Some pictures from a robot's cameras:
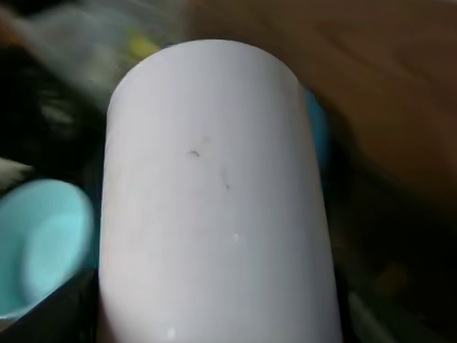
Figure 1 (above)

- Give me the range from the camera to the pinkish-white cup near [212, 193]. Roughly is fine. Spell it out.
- Eight centimetres.
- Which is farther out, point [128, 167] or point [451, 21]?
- Point [451, 21].
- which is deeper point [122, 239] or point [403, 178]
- Point [403, 178].
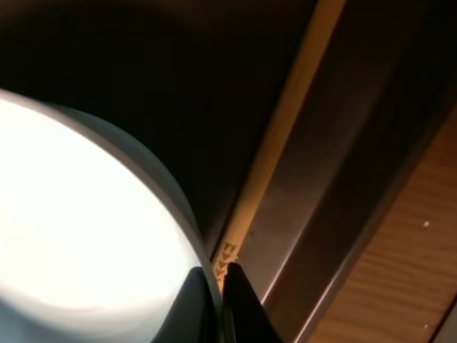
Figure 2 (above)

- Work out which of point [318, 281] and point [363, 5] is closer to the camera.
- Point [363, 5].
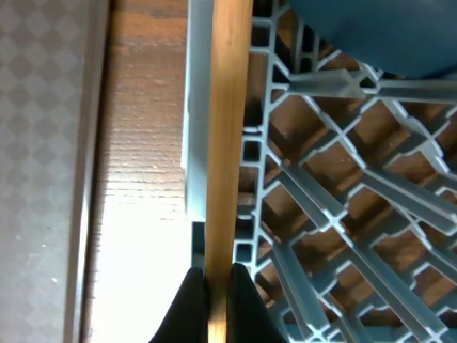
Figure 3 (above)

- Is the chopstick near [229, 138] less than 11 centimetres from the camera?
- Yes.
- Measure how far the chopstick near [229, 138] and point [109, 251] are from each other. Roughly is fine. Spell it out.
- Nineteen centimetres.
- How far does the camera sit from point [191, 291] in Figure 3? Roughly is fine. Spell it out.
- Eight centimetres.
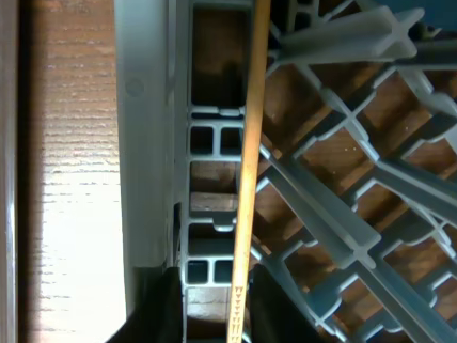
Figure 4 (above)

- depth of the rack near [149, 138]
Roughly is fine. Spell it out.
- Seven centimetres.
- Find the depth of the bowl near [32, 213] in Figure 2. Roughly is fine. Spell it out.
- Twelve centimetres.
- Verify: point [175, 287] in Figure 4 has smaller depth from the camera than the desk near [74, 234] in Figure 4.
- Yes.
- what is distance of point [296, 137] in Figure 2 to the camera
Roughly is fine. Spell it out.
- Twelve centimetres.
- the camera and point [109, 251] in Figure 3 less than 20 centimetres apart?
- No.
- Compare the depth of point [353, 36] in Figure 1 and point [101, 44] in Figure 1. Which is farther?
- Point [101, 44] in Figure 1.
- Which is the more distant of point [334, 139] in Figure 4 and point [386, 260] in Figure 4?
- Point [386, 260] in Figure 4.
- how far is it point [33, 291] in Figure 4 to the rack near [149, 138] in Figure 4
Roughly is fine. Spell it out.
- Sixteen centimetres.
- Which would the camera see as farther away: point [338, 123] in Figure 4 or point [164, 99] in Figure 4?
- Point [338, 123] in Figure 4.
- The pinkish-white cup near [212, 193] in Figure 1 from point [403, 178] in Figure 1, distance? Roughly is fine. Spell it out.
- Twenty-five centimetres.
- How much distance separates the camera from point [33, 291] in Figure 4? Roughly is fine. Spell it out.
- Eighteen centimetres.
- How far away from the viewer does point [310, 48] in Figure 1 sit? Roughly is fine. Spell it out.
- Forty centimetres.
